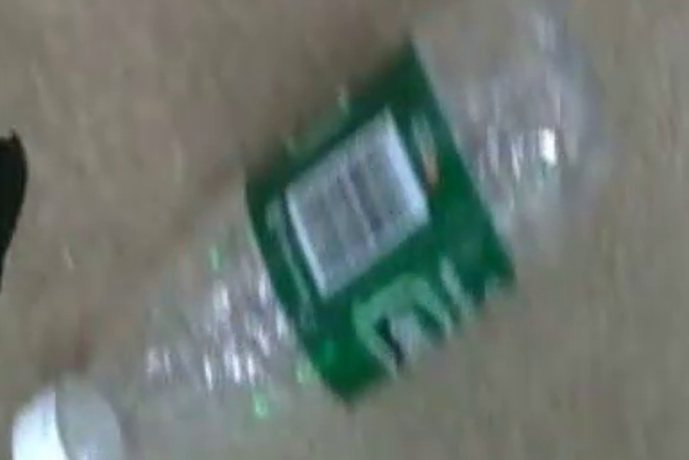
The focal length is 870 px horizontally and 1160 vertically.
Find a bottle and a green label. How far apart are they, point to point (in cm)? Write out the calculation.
Bottle: at (453, 165), depth ~ 22.1 cm
Green label: at (376, 233), depth ~ 22.3 cm
Difference in the image plane ~ 2.3 cm
Depth difference = 22.3 - 22.1 = 0.2 cm
Distance = sqrt(difference in the image plane**2 + depth difference**2) = sqrt(2.3**2 + 0.2**2) = 2.3 cm
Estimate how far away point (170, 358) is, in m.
0.254
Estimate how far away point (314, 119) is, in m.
0.245
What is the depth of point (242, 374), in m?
0.246
